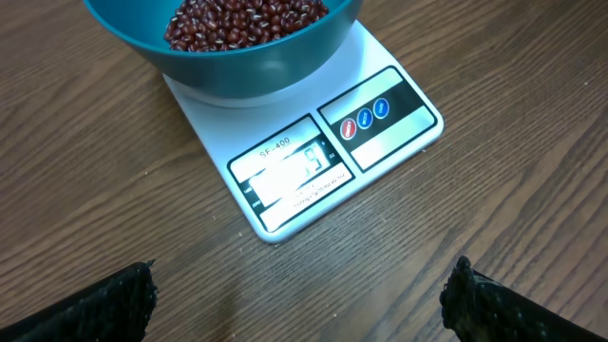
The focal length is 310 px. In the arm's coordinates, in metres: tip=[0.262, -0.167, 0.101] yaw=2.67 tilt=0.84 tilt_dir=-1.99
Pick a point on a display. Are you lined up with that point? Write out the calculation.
Display: at (289, 173)
Going straight down, the gripper lands at: (311, 289)
Error right in the picture ≈ -0.014 m
Error up in the picture ≈ 0.072 m
Picture right, in the arm's axes = (cos(yaw), sin(yaw)) = (cos(2.67), sin(2.67)) = (-0.891, 0.454)
Picture up, in the arm's axes = (-sin(yaw), cos(yaw)) = (-0.454, -0.891)
Move = error right · picture right + error up · picture up = -0.014 · (-0.891, 0.454) + 0.072 · (-0.454, -0.891) = (-0.020, -0.071) m
Goal = tip + move = (0.262, -0.167) + (-0.020, -0.071) = (0.242, -0.238) m
Distance to move = √((-0.020)² + (-0.071)²) = 0.074 m
Lined up (within 0.02 m)? 0.074 ≥ 0.02, so no
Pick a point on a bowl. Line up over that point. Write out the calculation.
Bowl: at (256, 66)
Going straight down, the gripper lands at: (311, 289)
Error right in the picture ≈ -0.024 m
Error up in the picture ≈ 0.097 m
Picture right, in the arm's axes = (cos(yaw), sin(yaw)) = (cos(2.67), sin(2.67)) = (-0.891, 0.454)
Picture up, in the arm's axes = (-sin(yaw), cos(yaw)) = (-0.454, -0.891)
Move = error right · picture right + error up · picture up = -0.024 · (-0.891, 0.454) + 0.097 · (-0.454, -0.891) = (-0.023, -0.097) m
Goal = tip + move = (0.262, -0.167) + (-0.023, -0.097) = (0.239, -0.264) m
Distance to move = √((-0.023)² + (-0.097)²) = 0.100 m
Already lined up (within 0.02 m)? 0.100 ≥ 0.02, so no
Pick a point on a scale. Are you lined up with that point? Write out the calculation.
Scale: at (399, 133)
Going straight down, the gripper lands at: (311, 289)
Error right in the picture ≈ 0.061 m
Error up in the picture ≈ 0.102 m
Picture right, in the arm's axes = (cos(yaw), sin(yaw)) = (cos(2.67), sin(2.67)) = (-0.891, 0.454)
Picture up, in the arm's axes = (-sin(yaw), cos(yaw)) = (-0.454, -0.891)
Move = error right · picture right + error up · picture up = 0.061 · (-0.891, 0.454) + 0.102 · (-0.454, -0.891) = (-0.101, -0.063) m
Goal = tip + move = (0.262, -0.167) + (-0.101, -0.063) = (0.161, -0.230) m
Distance to move = √((-0.101)² + (-0.063)²) = 0.119 m
Lined up (within 0.02 m)? 0.119 ≥ 0.02, so no
